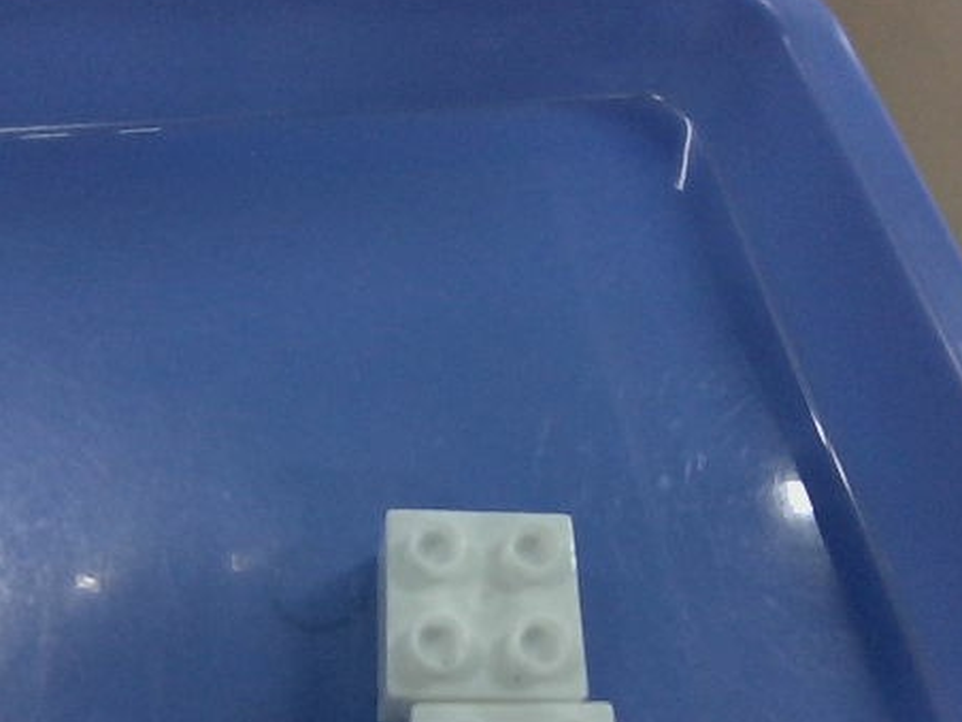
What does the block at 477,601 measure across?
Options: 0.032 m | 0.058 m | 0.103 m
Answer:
0.032 m
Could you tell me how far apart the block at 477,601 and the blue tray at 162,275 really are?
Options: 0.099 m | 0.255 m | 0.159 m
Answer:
0.099 m
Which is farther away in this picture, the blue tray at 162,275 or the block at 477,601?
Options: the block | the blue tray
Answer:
the blue tray
